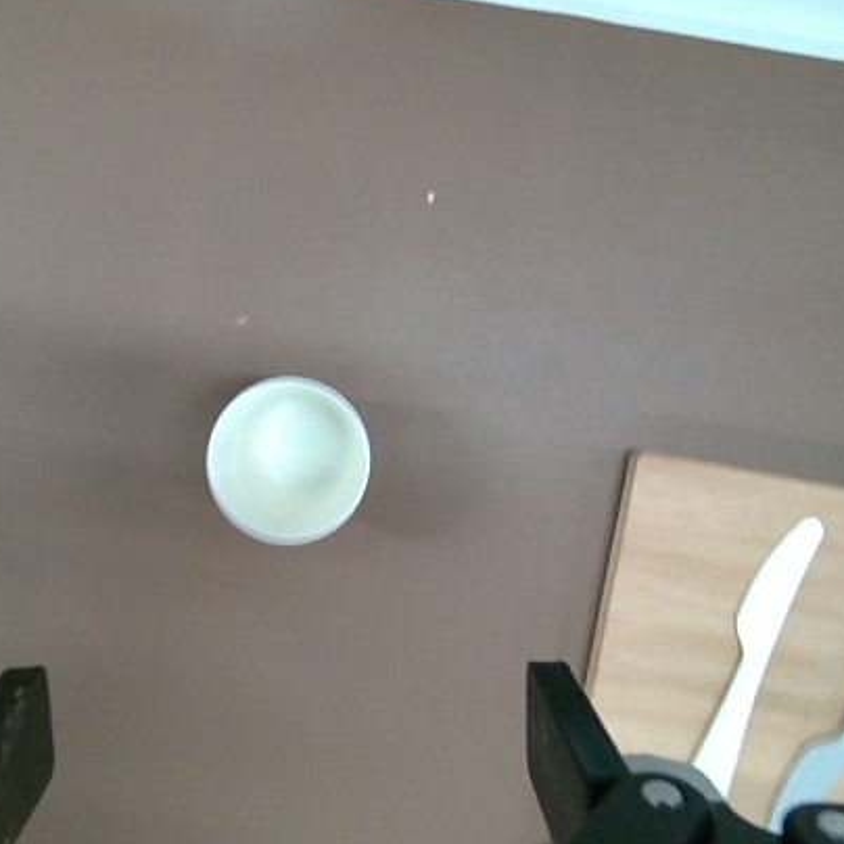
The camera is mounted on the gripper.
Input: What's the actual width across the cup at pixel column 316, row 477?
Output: 0.081 meters
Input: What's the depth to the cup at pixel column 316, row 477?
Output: 0.427 meters
